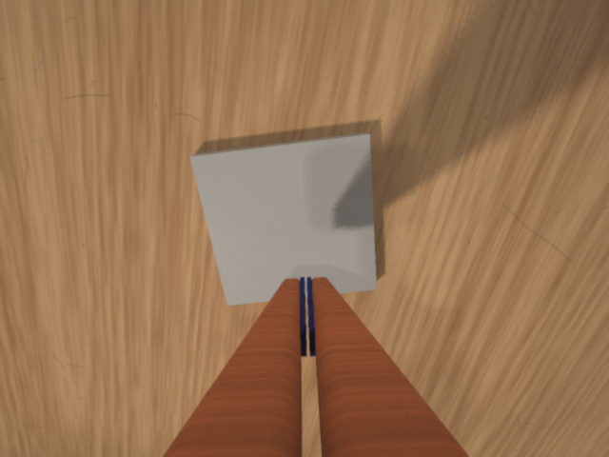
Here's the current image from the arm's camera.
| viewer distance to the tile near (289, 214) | 12 centimetres |
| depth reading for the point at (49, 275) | 14 centimetres |
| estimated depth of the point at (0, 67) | 11 centimetres |
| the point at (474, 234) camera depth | 13 centimetres |
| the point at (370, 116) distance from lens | 12 centimetres |
